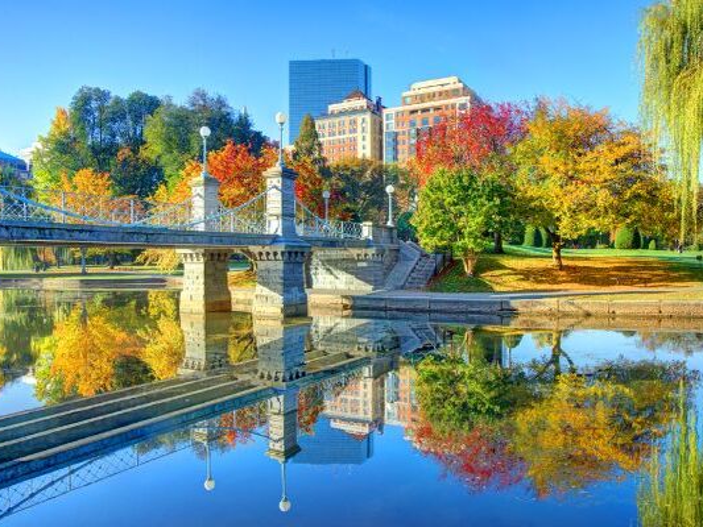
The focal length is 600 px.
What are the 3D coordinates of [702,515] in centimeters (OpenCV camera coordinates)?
(355, 255, 606)

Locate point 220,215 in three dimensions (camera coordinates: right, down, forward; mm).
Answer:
(-4734, -1748, 21923)

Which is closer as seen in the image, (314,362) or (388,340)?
(314,362)

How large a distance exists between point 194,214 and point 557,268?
1750 centimetres

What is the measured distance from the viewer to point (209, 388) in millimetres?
11755

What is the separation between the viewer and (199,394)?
1125cm

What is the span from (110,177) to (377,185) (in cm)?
2470

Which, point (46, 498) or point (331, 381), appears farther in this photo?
point (331, 381)

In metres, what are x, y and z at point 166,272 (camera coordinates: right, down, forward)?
(-13.95, 0.65, 45.70)

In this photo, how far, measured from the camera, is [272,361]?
47.2 ft

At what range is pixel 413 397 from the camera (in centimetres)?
1104

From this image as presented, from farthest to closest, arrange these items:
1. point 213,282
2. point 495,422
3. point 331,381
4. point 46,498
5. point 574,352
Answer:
point 213,282, point 574,352, point 331,381, point 495,422, point 46,498

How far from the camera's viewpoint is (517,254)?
33.5 m

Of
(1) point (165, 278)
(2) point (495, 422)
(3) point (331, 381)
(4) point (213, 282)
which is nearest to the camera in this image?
(2) point (495, 422)

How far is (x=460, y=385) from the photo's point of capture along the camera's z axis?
11846 millimetres

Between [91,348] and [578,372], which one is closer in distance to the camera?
[578,372]

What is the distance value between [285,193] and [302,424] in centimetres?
1425

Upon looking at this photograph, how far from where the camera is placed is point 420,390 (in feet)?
37.7

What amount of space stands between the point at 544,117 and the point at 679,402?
21993 mm

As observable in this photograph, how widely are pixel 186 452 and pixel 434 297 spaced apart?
57.1 ft

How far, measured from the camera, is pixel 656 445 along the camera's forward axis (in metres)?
7.98

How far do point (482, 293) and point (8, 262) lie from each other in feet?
130

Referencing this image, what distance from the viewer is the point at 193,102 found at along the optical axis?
58.4 metres
